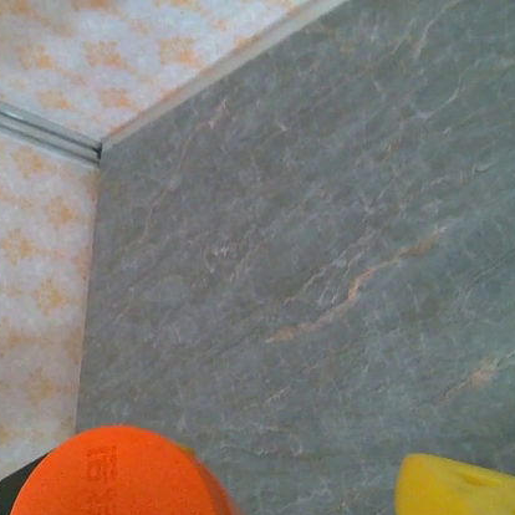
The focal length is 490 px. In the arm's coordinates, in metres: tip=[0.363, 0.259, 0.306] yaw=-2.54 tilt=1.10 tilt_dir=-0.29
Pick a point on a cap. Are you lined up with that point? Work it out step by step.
Cap: at (112, 510)
Spot straight below the gripper: right of the image
Offset right in the image ~ -0.028 m
Offset up in the image ~ -0.009 m
Image right, in the arm's axes = (cos(yaw), sin(yaw)) = (cos(-2.54), sin(-2.54)) = (-0.824, -0.566)
Image up, in the arm's axes = (-sin(yaw), cos(yaw)) = (0.566, -0.824)
Move = offset right * image right + offset up * image up = -0.028 * (-0.824, -0.566) + (-0.009) * (0.566, -0.824) = (0.018, 0.023) m
New position = tip + move = (0.363, 0.259) + (0.018, 0.023) = (0.381, 0.282) m
Length of the move = sqrt(0.018**2 + 0.023**2) = 0.029 m
Lined up (within 0.02 m)? 0.029 >= 0.02, so no
